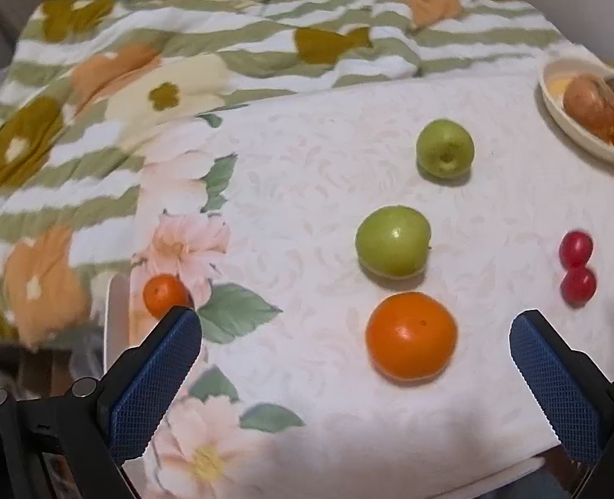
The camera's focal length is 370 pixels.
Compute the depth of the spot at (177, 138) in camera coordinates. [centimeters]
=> 37.6
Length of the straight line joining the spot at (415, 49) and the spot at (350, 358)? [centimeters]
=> 70.5
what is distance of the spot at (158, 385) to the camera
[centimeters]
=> 8.6
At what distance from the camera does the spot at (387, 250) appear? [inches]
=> 9.5
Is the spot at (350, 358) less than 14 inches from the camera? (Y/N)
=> Y
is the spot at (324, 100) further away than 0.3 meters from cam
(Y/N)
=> Y
